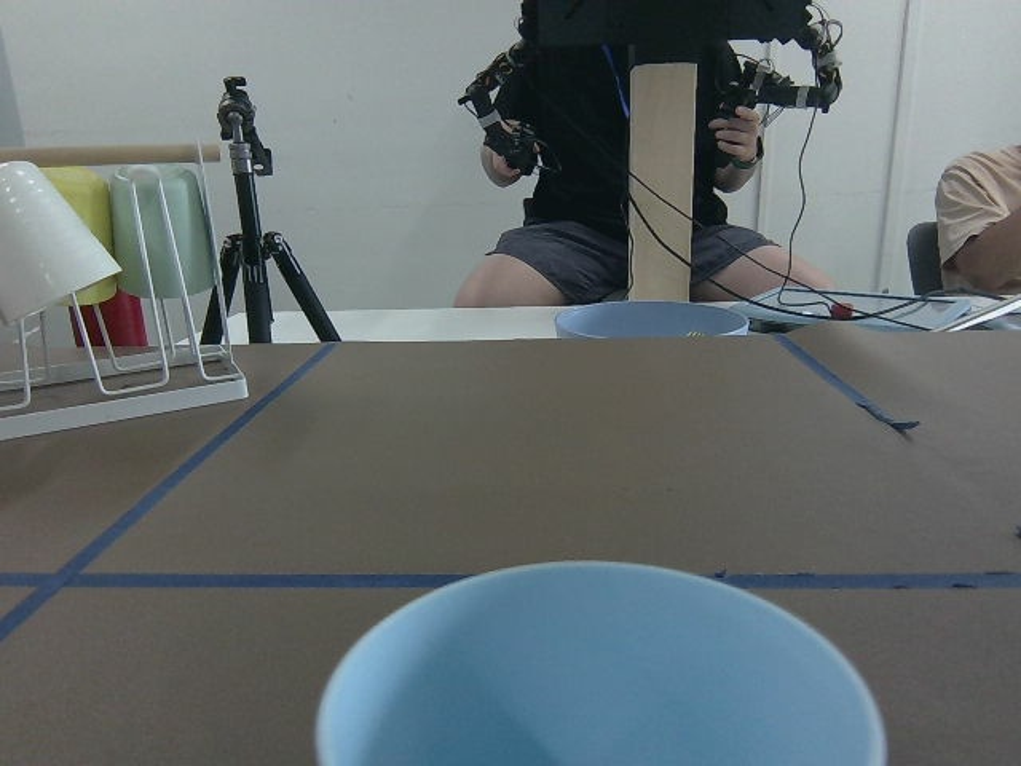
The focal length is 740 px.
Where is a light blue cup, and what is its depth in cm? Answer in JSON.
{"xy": [622, 318], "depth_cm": 83.9}
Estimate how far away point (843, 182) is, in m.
2.451
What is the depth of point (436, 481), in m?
0.385
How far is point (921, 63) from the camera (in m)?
2.331
